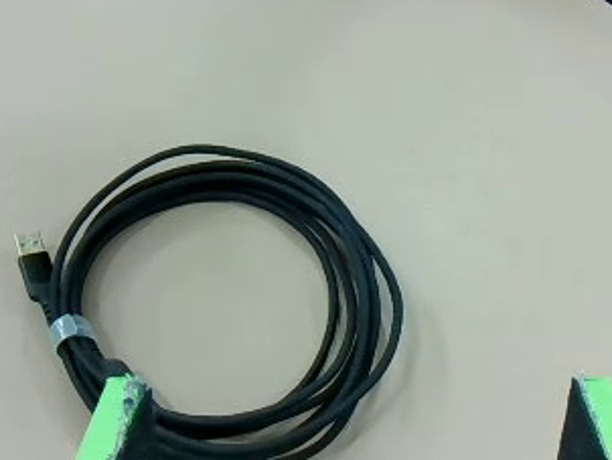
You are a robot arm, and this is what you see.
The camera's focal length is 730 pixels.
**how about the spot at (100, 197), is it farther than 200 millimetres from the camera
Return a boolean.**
True

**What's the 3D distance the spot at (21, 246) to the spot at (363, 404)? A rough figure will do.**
167 millimetres

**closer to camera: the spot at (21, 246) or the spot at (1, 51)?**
The spot at (21, 246)

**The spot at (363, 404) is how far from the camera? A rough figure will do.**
305 millimetres

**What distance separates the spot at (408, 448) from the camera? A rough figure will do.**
294 millimetres

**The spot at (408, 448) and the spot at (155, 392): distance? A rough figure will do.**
109 millimetres

